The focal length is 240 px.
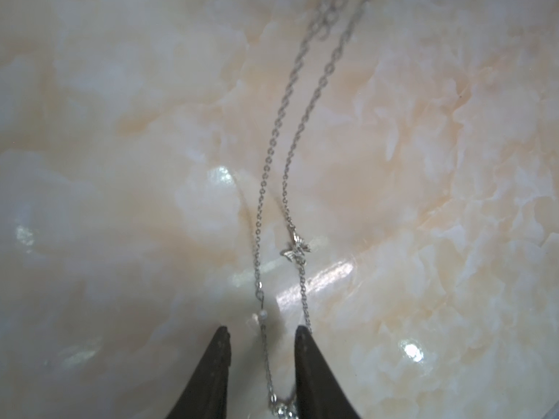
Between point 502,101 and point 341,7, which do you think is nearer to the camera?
point 341,7

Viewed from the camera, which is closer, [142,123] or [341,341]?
[142,123]

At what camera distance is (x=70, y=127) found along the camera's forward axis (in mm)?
81

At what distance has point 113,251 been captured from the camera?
0.09 meters

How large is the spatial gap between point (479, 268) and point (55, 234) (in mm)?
209

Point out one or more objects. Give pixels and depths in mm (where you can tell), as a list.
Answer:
- necklace (271, 153)
- small charm (296, 248): 111 mm

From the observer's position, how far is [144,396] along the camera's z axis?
0.09 m

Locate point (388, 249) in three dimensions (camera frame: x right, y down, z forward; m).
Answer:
(0.055, 0.019, 0.130)

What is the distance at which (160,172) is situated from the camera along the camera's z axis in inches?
3.59

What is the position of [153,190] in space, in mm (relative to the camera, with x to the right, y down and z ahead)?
(-48, -7, 90)

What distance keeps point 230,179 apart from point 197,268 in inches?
1.42

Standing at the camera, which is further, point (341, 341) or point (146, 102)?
point (341, 341)

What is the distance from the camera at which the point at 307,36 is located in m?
0.12

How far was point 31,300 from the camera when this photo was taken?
7.6cm

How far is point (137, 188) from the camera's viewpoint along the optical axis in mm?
88

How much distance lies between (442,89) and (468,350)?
0.14 m

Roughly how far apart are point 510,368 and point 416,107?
0.16 metres

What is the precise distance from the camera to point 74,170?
3.19 inches
